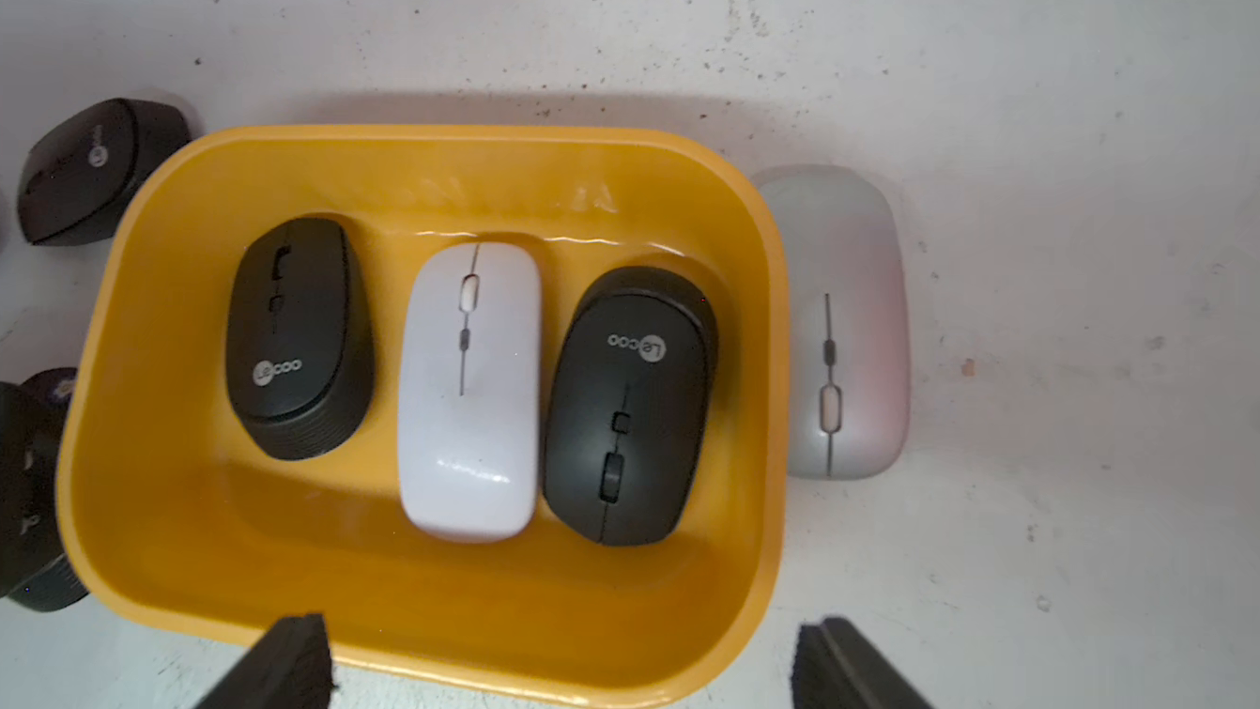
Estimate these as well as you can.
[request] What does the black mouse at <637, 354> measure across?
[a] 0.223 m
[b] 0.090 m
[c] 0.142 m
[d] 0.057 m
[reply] d
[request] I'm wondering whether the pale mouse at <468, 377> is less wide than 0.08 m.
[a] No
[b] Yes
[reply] b
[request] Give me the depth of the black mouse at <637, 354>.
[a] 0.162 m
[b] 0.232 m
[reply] b
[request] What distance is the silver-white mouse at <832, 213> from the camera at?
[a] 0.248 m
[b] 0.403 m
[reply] a
